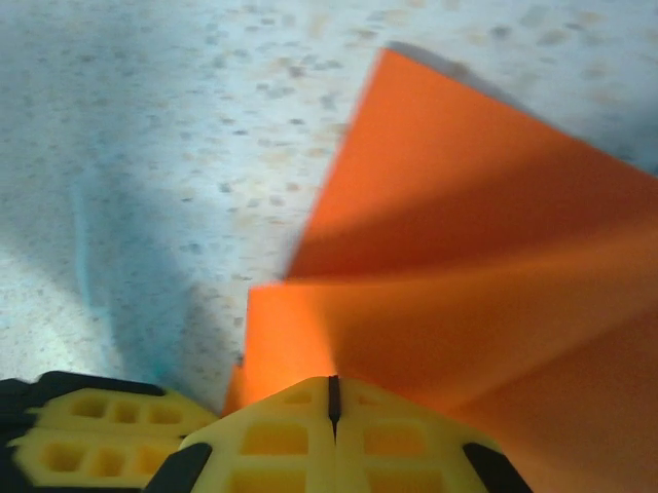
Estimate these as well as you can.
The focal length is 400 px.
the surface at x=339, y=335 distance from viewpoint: 9.7 centimetres
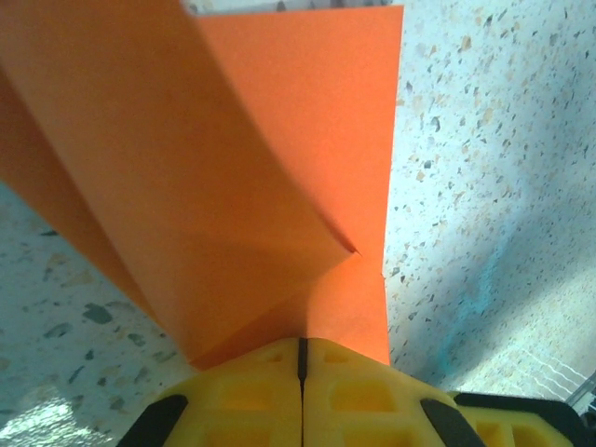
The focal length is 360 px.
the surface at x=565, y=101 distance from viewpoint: 12.7 centimetres
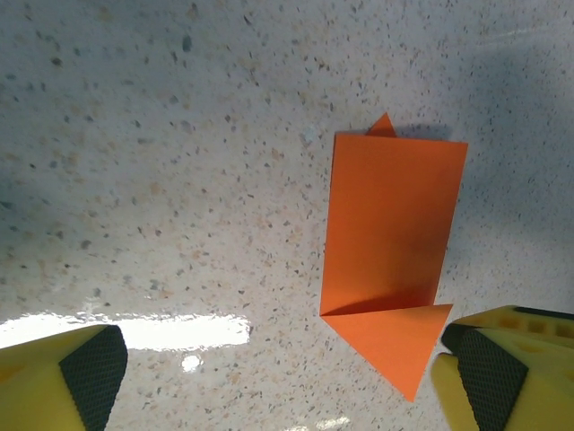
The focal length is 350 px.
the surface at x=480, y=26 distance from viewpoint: 21.8 centimetres
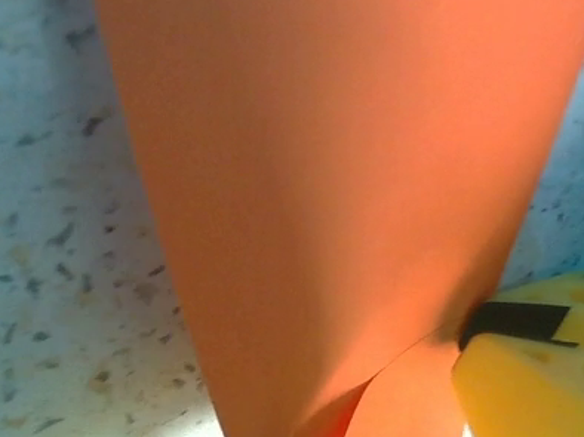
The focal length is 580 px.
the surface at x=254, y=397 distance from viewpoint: 8.5 centimetres
